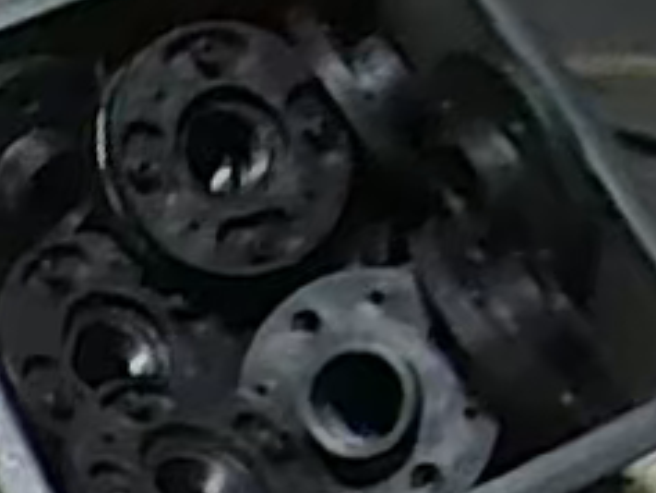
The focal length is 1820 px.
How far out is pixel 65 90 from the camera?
68.0 cm

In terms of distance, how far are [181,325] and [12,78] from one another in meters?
0.113

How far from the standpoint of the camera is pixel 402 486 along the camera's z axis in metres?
0.660

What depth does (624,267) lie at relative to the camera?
68.2 cm

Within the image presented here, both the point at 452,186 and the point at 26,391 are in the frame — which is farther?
the point at 452,186

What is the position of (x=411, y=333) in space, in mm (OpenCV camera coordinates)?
(30, 32, 663)

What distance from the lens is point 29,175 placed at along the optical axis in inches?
26.57

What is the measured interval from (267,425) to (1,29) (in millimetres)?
176

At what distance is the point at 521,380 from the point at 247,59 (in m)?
0.164

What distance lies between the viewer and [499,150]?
685mm

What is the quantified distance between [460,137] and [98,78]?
0.143 m

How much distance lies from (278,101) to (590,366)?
15.8 cm

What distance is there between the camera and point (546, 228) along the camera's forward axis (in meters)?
0.695

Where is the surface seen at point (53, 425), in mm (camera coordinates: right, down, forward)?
(-94, 61, 622)

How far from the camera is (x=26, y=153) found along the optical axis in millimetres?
675

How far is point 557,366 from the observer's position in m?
0.668

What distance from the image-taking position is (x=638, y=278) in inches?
26.63

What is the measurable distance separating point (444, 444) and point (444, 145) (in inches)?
4.99

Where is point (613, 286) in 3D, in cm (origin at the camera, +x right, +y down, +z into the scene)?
(10.5, 1.5, 68.3)
